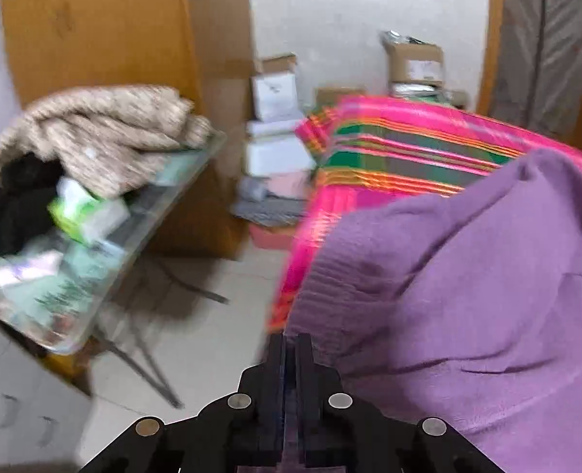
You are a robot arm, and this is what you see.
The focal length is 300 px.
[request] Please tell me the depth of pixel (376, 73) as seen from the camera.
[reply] Estimated at 41.7in.
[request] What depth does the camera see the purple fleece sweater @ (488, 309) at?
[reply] Maybe 4.8in.
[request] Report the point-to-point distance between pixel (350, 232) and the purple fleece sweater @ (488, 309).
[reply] Estimated: 3.4in.
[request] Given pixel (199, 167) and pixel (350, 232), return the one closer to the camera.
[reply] That would be pixel (350, 232).
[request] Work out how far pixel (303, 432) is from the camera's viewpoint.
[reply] It's about 2.5in away.
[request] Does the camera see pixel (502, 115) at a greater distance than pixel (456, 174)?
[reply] Yes
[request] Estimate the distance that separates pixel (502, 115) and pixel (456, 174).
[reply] Looks like 60.3in.
